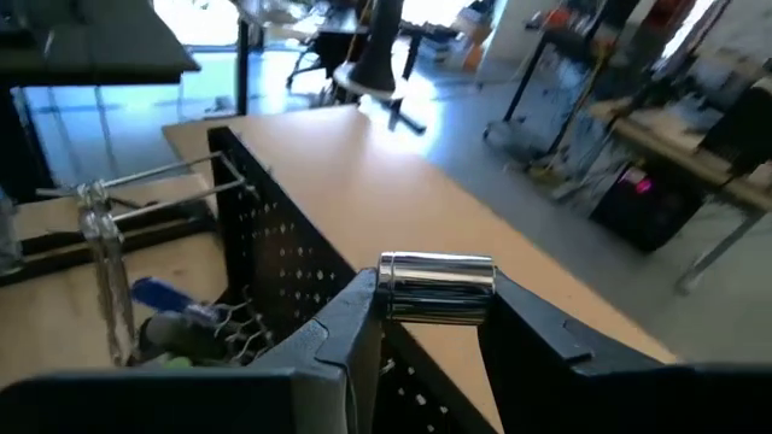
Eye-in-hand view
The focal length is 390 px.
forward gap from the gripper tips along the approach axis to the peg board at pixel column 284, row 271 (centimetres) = 17.4
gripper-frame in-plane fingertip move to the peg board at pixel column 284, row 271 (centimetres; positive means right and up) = -9.6, -8.9
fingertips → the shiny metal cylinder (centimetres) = 2.0
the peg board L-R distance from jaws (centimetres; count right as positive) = -9.6
